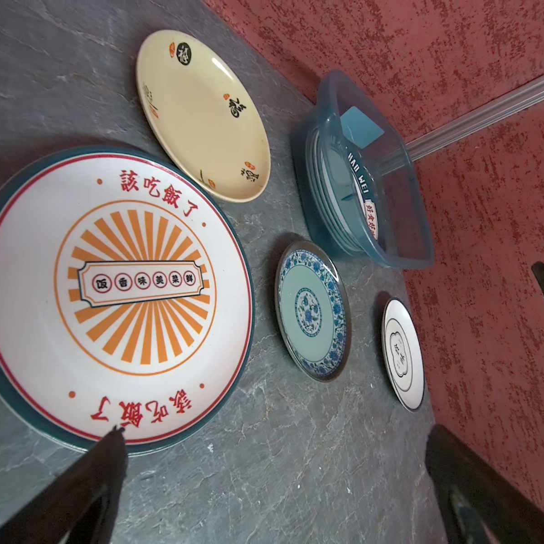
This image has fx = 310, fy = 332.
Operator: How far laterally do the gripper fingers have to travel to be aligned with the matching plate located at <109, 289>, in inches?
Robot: 4 to the left
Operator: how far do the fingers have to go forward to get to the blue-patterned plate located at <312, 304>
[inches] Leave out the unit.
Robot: 10
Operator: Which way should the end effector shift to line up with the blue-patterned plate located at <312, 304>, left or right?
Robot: right
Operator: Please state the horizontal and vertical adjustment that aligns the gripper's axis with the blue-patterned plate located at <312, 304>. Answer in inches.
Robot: 2 to the right, 4 down
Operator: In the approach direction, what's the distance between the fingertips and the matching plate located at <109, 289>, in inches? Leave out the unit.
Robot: 4
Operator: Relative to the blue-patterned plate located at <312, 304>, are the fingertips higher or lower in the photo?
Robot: lower
